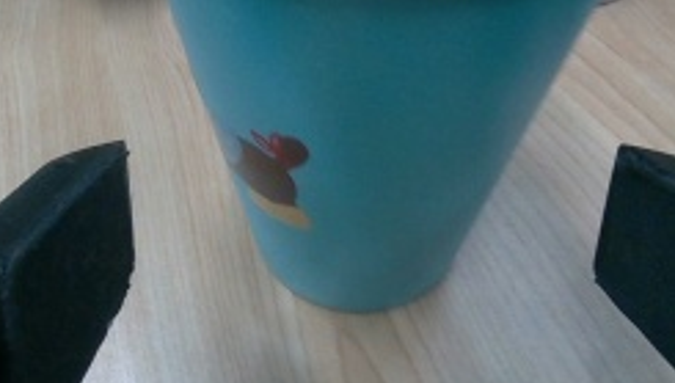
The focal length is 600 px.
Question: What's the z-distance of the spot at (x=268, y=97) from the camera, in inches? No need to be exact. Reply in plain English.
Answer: The distance from the camera to the spot at (x=268, y=97) is 4 inches.

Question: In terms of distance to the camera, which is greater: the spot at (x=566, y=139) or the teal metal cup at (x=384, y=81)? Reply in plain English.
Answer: When the spot at (x=566, y=139) and the teal metal cup at (x=384, y=81) are compared by camera distance, the farther is the spot at (x=566, y=139).

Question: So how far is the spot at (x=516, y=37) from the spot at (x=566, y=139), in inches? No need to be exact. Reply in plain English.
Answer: Measured in 3D, the distance from the spot at (x=516, y=37) to the spot at (x=566, y=139) is 5 inches.

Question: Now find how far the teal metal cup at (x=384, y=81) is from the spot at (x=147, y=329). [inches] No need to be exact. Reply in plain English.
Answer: The spot at (x=147, y=329) and the teal metal cup at (x=384, y=81) sit about 4 inches from each other.

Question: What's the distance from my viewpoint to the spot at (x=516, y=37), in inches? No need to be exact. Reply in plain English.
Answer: Relative to the camera, the spot at (x=516, y=37) sits at a depth of 3 inches.

